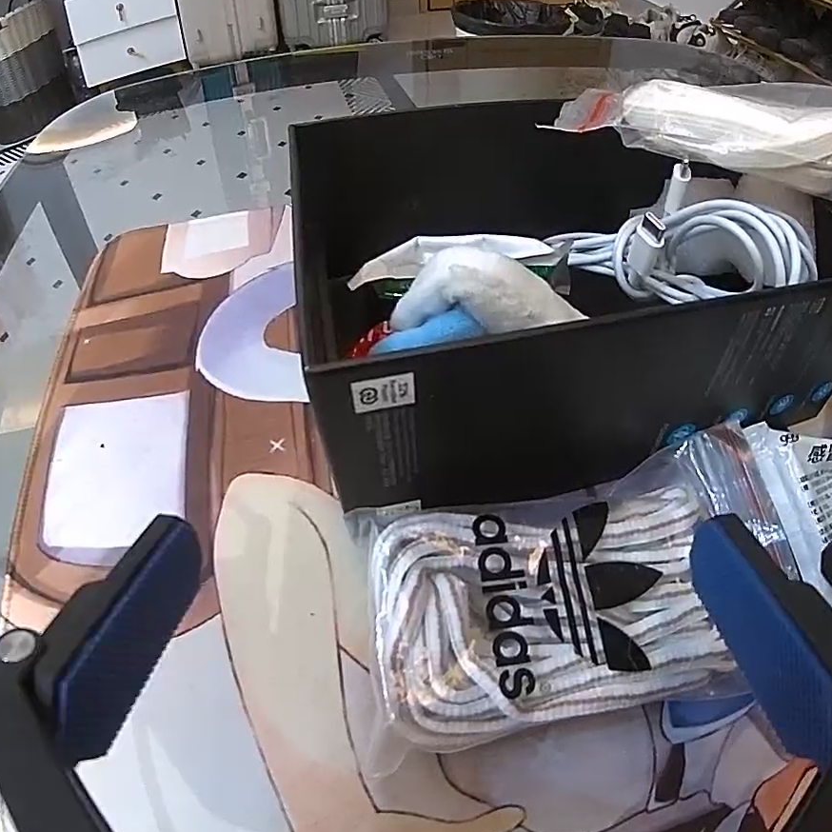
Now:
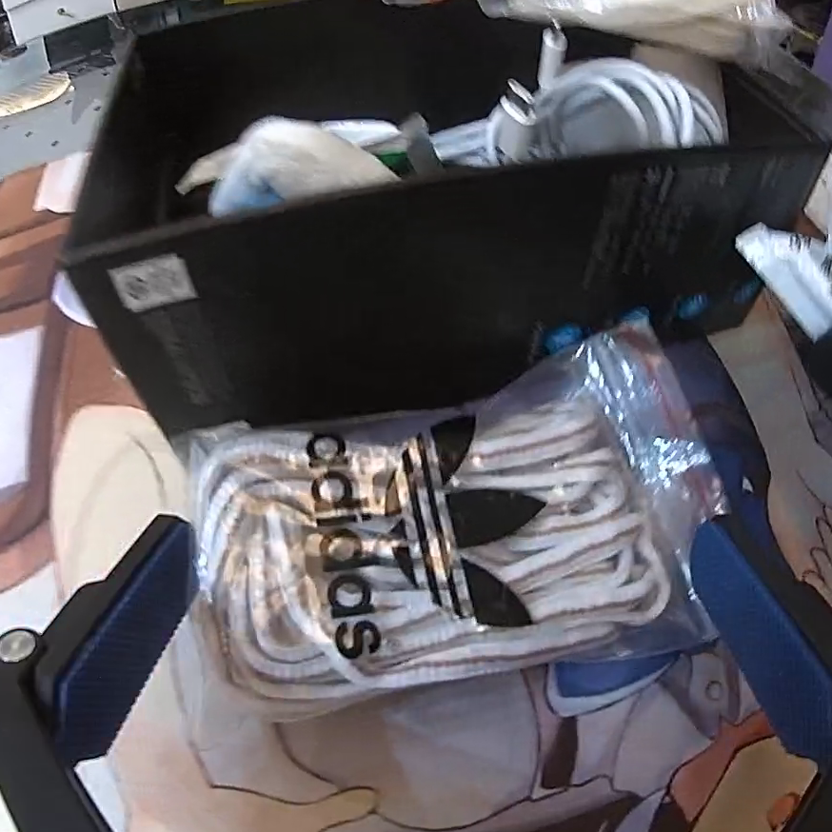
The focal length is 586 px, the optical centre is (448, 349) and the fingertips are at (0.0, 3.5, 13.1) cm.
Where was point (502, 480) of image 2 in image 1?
[628, 555]
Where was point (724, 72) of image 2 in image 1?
[816, 204]
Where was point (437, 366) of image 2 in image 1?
[578, 457]
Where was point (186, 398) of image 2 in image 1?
[379, 482]
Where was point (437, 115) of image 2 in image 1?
[557, 219]
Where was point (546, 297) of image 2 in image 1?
[674, 404]
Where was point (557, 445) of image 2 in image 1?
[670, 527]
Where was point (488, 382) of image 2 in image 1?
[613, 470]
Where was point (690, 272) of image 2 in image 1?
[784, 381]
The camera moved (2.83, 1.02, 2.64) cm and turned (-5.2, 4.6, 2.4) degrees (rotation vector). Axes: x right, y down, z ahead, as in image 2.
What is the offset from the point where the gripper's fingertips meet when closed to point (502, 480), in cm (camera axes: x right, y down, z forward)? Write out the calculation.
Match in image 1: (628, 555)
Lens distortion: too large to triangulate
Depth by eye ≈ 11.3 cm
Right of the camera = (x − centre x) × depth ÷ focal length = (502 − 448) × 11.3 ÷ 586 = 1.0 cm
Down from the camera = (y − centre y) × depth ÷ focal length = (480 − 349) × 11.3 ÷ 586 = 2.5 cm
Offset = (right, down, depth) − fingertips = (1.0, 2.5, 11.3) − (0.0, 3.5, 13.1) = (1.0, -1.0, -1.8) cm
Between the fingers? maybe
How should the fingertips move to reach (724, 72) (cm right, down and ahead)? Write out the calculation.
Match in image 1: (816, 204)
Lens distortion: too large to triangulate
Depth by eye ≈ 14.7 cm
Right of the camera ≈ 8.3 cm
Down from the camera ≈ -8.3 cm
Offset = (right, down, depth) − fingertips = (8.3, -8.3, 14.7) − (0.0, 3.5, 13.1) = (8.3, -11.8, 1.6) cm
Between the fingers? no
